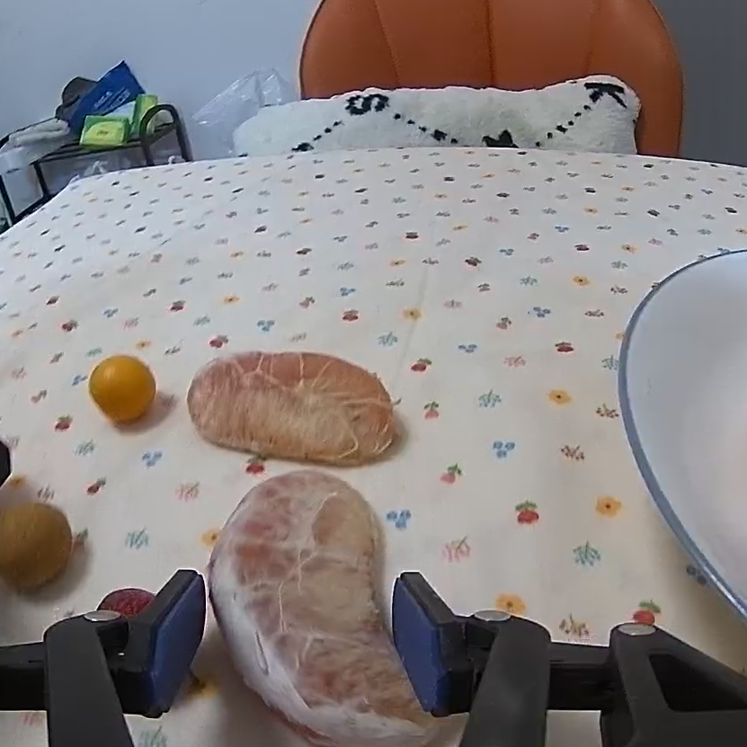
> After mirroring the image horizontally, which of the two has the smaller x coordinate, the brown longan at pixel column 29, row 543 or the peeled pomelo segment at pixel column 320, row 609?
The peeled pomelo segment
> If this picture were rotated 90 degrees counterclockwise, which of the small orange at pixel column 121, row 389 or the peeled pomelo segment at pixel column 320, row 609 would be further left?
The small orange
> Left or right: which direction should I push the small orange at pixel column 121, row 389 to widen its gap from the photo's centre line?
Left
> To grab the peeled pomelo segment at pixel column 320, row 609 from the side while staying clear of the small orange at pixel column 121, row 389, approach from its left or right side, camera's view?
Right
